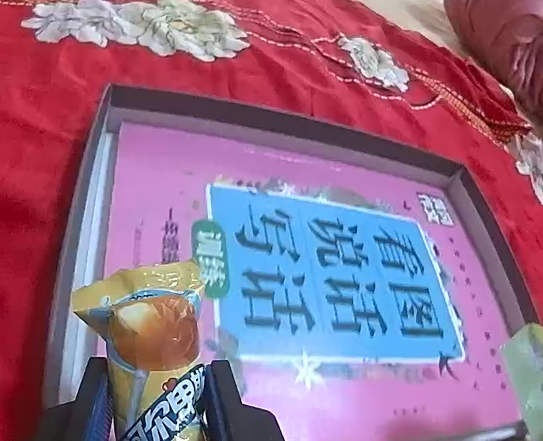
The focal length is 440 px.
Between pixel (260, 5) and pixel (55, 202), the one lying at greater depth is pixel (260, 5).
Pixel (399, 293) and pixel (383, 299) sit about 1.6 centimeters from each other.
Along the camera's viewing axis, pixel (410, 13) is 78.7 centimeters out.
